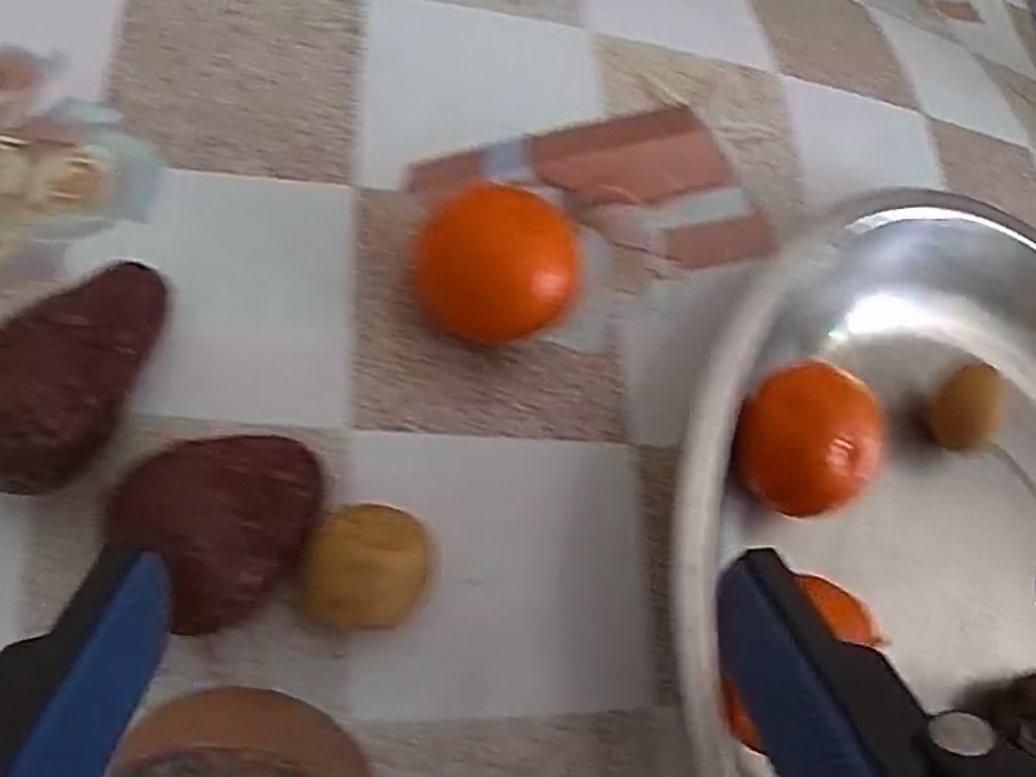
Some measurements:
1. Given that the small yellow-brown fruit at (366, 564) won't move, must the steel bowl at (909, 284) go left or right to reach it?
left
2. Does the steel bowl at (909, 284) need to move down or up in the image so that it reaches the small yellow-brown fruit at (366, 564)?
down
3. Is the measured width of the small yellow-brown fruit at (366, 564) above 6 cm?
no
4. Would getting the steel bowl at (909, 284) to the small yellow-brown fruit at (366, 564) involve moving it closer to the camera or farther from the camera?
closer
